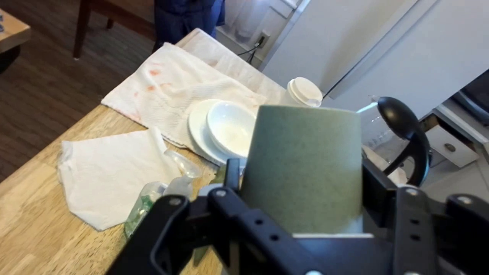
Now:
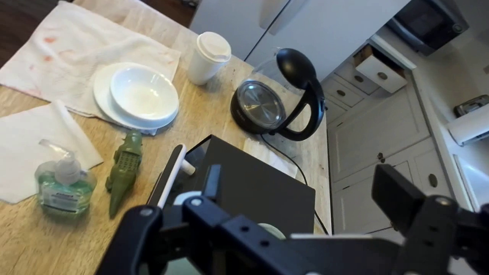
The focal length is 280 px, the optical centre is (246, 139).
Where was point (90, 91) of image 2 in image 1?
[185, 122]
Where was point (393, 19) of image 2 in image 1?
[460, 92]
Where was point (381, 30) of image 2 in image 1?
[447, 102]
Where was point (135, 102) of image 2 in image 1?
[226, 138]
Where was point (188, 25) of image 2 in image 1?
hidden
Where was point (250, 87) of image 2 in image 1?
hidden
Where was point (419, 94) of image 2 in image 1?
out of view
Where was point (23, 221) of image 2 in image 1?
[106, 253]
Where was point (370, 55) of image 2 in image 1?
[436, 125]
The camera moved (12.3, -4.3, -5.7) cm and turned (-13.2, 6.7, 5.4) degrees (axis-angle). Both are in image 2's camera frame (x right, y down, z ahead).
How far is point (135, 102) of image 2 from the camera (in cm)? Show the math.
Same point in image 1: (226, 138)
Lens distortion: small
Without the rotation = (226, 138) rotated by (13.2, -6.7, -5.4) degrees = (188, 75)
Parallax in x = 188 − 135 = 53 px
Pixels from centre = 188 − 246 = -58 px
Depth = (focal length × move right − pixels from centre × move ahead) / parallax = (280 × 12.3 − (-58) × (-5.7)) / 53 = (3444 − 330.6) / 53 = 3113.4 / 53 = 58.7 cm
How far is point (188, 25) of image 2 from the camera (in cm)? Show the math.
Same point in image 1: hidden, so can't triangulate
Depth by eye ≈ 211.6 cm
